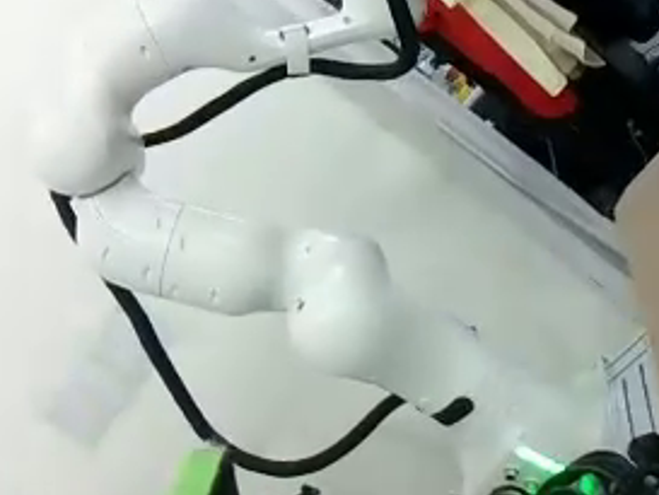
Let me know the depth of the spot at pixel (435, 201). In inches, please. About 80.6 inches.
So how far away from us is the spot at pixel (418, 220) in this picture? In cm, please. 207.2 centimetres.
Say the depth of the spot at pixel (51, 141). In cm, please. Looks like 87.9 centimetres.
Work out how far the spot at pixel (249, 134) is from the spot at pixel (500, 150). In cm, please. Just about 70.5 centimetres.
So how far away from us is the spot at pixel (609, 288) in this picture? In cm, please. Depth: 207.3 centimetres.
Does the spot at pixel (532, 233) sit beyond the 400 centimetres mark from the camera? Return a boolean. false
